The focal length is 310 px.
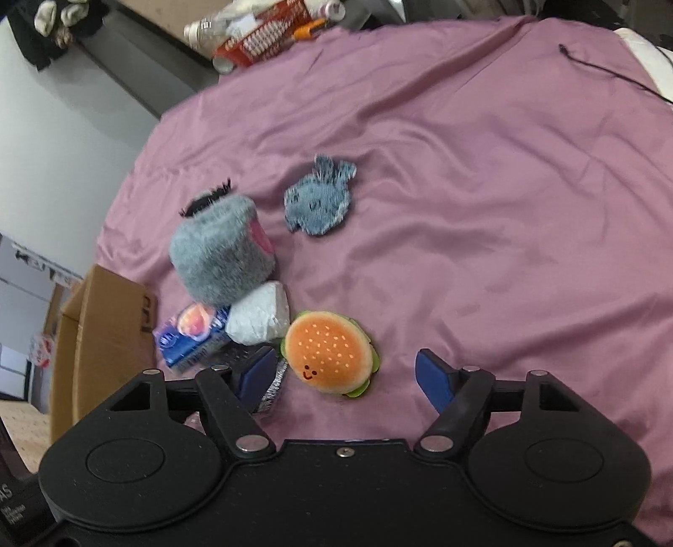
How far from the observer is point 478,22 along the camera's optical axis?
0.274 meters

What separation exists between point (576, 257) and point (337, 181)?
0.183 meters

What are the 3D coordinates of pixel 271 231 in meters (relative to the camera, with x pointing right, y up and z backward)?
(-0.064, 0.040, -0.266)

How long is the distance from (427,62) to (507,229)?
230 millimetres

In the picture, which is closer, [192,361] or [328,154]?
[192,361]

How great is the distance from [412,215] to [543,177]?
0.101 m

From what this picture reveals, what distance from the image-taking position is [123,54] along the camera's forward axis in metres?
0.880

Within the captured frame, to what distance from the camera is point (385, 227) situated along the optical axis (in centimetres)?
21.8

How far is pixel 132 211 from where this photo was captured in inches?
18.06

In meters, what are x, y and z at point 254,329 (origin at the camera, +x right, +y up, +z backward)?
(-0.062, -0.036, -0.209)

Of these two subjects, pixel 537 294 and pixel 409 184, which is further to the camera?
pixel 409 184

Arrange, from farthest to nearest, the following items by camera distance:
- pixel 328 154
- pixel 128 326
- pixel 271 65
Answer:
pixel 271 65 > pixel 128 326 > pixel 328 154

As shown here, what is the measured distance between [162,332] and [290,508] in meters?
0.230

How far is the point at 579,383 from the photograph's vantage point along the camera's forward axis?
0.133m

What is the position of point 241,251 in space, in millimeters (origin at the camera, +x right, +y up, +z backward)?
(-68, 17, -197)

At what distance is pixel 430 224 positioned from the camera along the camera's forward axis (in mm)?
203

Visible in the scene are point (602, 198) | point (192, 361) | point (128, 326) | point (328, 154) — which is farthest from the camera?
point (128, 326)

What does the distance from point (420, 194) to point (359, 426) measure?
16.3 centimetres

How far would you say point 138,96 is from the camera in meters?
1.165

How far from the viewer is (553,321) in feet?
0.490

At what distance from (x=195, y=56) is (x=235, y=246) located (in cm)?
73.0

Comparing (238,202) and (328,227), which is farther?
(328,227)

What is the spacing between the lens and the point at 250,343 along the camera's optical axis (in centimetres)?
21.4
